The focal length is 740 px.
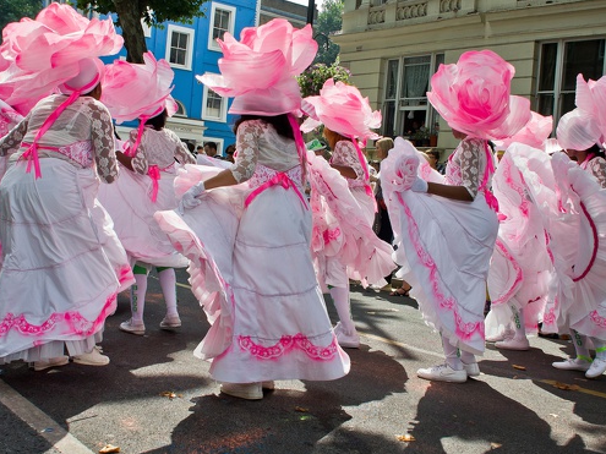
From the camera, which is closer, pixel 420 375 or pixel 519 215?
pixel 420 375

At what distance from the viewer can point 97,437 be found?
394 cm

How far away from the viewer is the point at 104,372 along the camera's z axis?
5184 mm

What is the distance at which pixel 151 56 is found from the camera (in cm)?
638

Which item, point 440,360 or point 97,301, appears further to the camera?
point 440,360

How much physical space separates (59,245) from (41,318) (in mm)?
488

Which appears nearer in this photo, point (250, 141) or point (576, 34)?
point (250, 141)

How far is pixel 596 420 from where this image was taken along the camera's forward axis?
4955 mm

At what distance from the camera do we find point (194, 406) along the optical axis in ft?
14.9

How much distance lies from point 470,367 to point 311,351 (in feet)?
5.79

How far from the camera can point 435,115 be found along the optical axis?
18182mm

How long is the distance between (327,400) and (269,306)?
788 mm

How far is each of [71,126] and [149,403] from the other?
187 centimetres

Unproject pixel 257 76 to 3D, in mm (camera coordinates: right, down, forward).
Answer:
(-279, -928, 4546)

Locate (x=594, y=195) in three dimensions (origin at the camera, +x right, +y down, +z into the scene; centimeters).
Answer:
(238, -26, 604)

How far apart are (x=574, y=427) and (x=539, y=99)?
13088mm

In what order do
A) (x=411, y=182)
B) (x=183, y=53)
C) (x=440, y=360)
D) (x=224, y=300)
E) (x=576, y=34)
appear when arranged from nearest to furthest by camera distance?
(x=224, y=300)
(x=411, y=182)
(x=440, y=360)
(x=576, y=34)
(x=183, y=53)

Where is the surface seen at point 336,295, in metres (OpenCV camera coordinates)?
(0.30, 0.61, 6.63)

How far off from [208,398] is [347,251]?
7.80 ft

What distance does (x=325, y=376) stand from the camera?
460 cm

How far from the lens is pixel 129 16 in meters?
14.2

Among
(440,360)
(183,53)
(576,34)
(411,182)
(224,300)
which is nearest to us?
(224,300)

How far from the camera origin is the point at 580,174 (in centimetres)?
603
